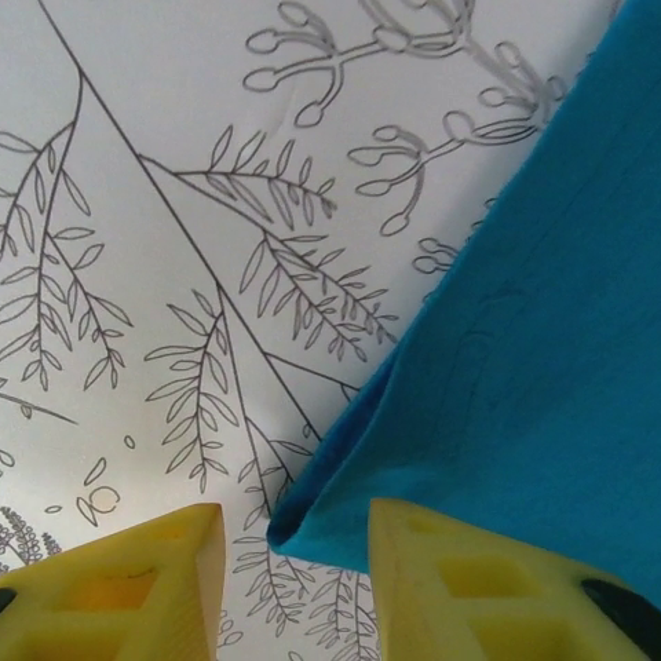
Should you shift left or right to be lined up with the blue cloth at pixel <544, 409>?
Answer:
Right
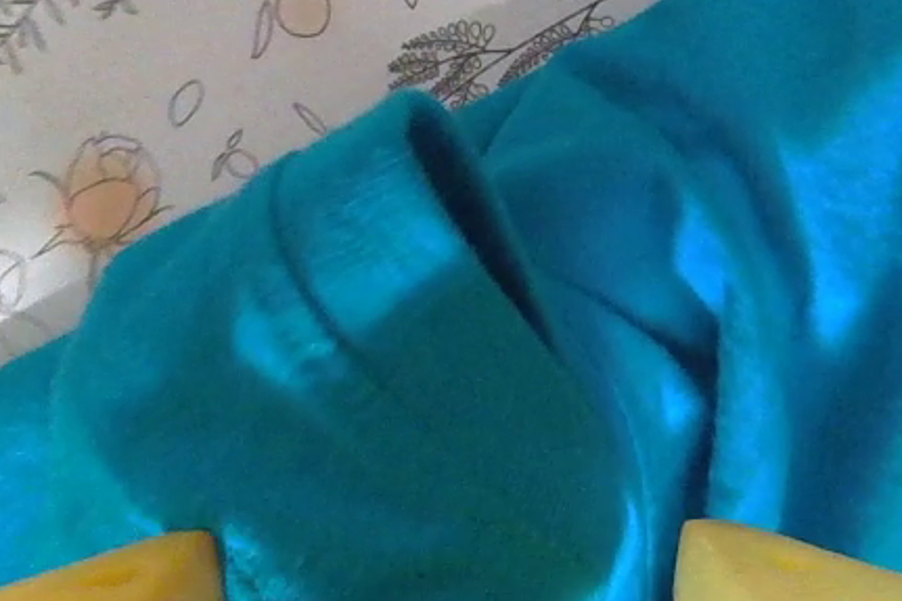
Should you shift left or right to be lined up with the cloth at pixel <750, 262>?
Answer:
Right
